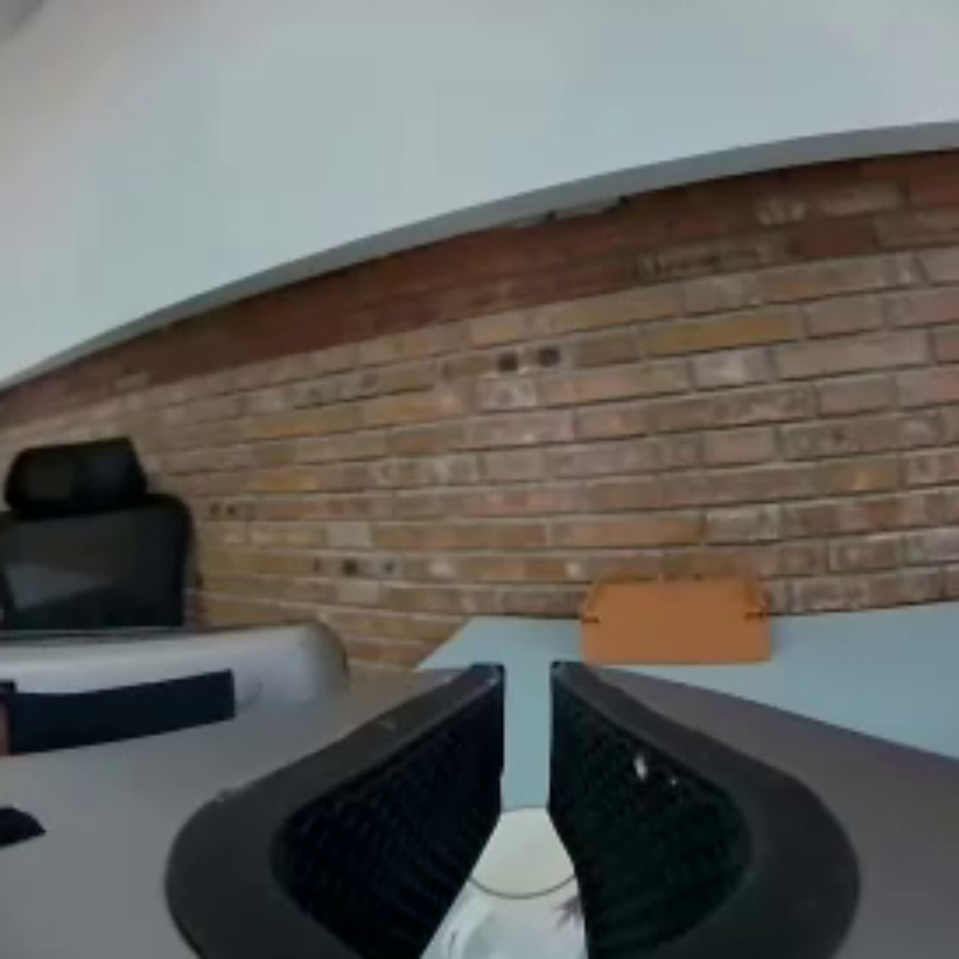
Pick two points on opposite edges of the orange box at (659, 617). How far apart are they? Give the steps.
Actual size ≈ 23.7 cm
Opposite edges: (582, 617), (768, 617)
Apparent size = 768 - 582 = 186 px
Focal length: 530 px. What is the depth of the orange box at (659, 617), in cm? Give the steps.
Depth = focal length * actual size / apparent size = 530 * 23.7 / 186 = 67.5 cm
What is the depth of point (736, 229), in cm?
73.3
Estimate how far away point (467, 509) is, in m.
0.910
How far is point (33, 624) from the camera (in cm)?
94.3
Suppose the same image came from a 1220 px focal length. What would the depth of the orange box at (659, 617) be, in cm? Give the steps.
Depth = focal length * actual size / apparent size = 1220 * 23.7 / 186 = 155.5 cm
